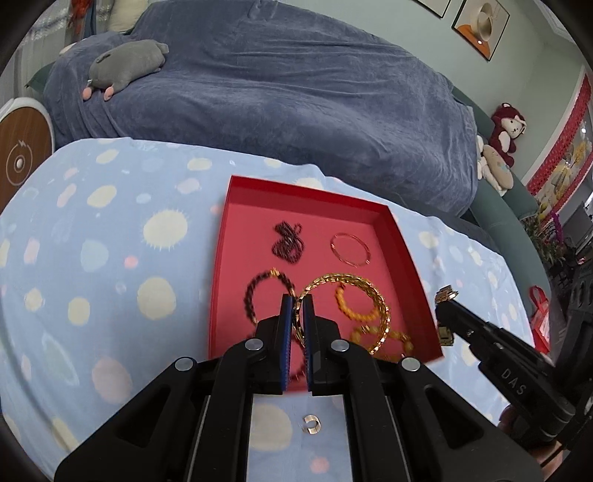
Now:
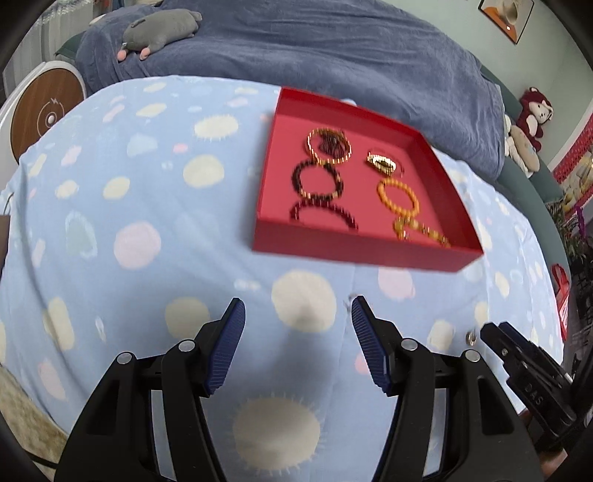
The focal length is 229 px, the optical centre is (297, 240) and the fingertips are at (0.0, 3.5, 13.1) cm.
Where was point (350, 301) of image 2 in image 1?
[304, 422]
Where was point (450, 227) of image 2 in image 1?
[412, 322]
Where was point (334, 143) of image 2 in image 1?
[289, 244]
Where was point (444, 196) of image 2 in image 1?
[408, 287]
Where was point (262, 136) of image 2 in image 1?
[212, 240]
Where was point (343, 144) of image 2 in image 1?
[299, 242]
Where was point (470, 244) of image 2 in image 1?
[431, 347]
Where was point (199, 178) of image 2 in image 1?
[152, 308]
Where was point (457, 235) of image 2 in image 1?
[419, 335]
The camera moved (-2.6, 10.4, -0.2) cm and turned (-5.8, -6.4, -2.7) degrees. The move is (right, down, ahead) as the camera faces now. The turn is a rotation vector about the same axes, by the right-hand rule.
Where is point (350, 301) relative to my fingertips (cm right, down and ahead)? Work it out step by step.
Match in image 1: (304, 422)
Lens distortion: too large to triangulate
Depth ≈ 18.3 cm
Right of the camera ≈ 4.5 cm
Down from the camera ≈ 5.0 cm
Offset = (right, down, depth) − fingertips = (4.5, 5.0, 18.3) − (0.0, 3.5, 13.1) = (4.5, 1.5, 5.2) cm
Is that point where the fingertips would close? no
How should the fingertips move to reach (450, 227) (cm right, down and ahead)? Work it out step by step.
Match in image 1: (412, 322)
Lens distortion: too large to triangulate
Depth ≈ 24.7 cm
Right of the camera ≈ 19.8 cm
Down from the camera ≈ -1.8 cm
Offset = (right, down, depth) − fingertips = (19.8, -1.8, 24.7) − (0.0, 3.5, 13.1) = (19.8, -5.3, 11.6) cm
Is that point where the fingertips would close? no
